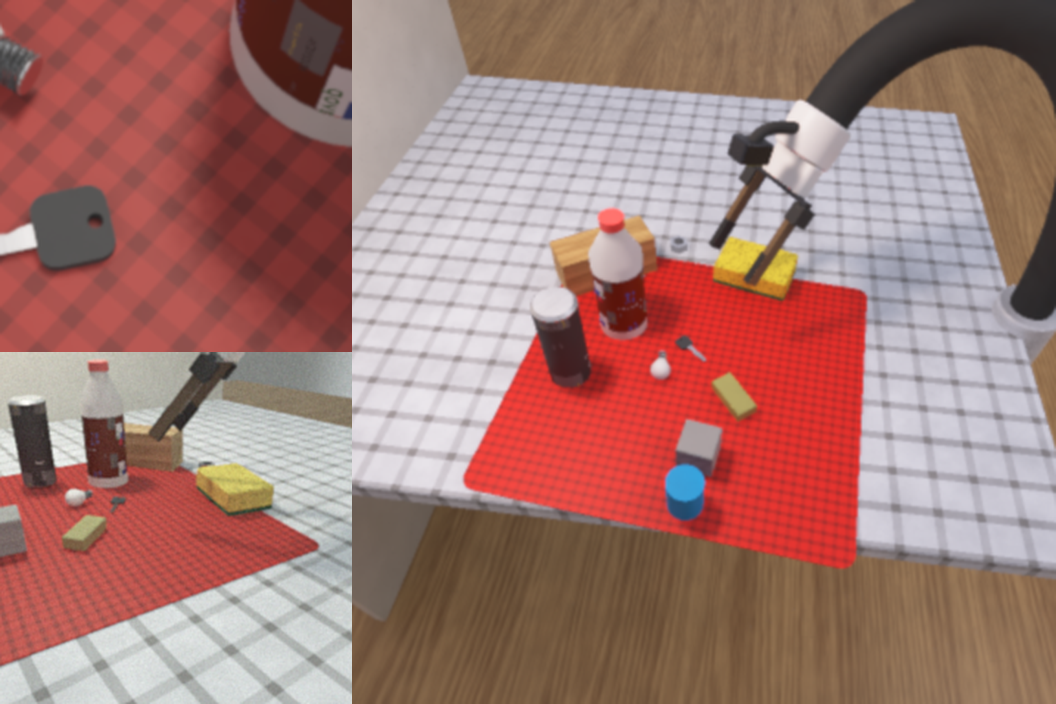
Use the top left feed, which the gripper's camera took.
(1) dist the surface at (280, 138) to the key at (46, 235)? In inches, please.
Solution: 2.6 in
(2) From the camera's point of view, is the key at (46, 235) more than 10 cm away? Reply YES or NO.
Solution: YES
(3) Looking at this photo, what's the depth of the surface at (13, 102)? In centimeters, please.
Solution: 27.2 cm
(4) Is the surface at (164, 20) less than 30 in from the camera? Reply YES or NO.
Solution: YES
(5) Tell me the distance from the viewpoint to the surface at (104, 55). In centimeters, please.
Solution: 27.8 cm
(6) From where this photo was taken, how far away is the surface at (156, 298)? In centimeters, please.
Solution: 25.4 cm
